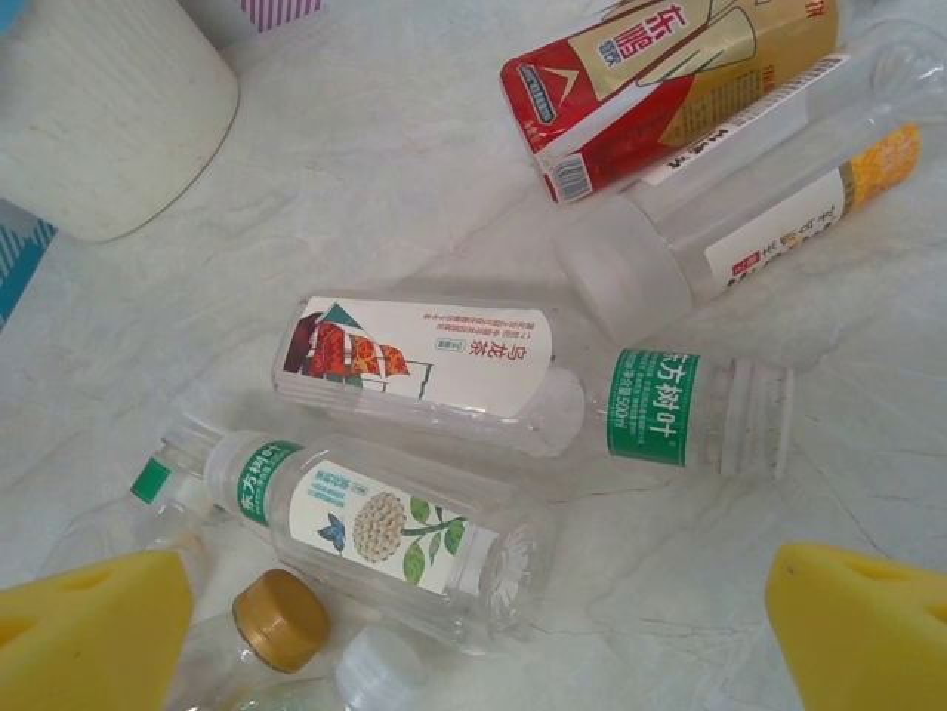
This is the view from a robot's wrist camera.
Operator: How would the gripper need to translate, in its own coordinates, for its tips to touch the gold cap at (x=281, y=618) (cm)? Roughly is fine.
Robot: Left: 8 centimeters; down: 12 centimeters; forward: 9 centimeters.
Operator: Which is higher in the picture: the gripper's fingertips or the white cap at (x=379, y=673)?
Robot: The gripper's fingertips.
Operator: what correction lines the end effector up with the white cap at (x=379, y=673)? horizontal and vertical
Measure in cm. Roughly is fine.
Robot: Left: 3 centimeters; down: 12 centimeters.
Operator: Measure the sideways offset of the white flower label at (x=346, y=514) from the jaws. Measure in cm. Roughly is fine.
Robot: Left: 5 centimeters.
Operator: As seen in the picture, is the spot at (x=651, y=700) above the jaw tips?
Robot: No.
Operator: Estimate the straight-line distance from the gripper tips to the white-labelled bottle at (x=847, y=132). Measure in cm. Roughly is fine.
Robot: 21 centimeters.
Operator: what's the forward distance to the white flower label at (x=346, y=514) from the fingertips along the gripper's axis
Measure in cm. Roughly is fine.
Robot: 10 centimeters.
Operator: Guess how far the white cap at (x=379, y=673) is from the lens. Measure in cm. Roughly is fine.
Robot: 20 centimeters.
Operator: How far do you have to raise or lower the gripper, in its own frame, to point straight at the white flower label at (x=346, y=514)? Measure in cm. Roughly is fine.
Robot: Down: 7 centimeters.
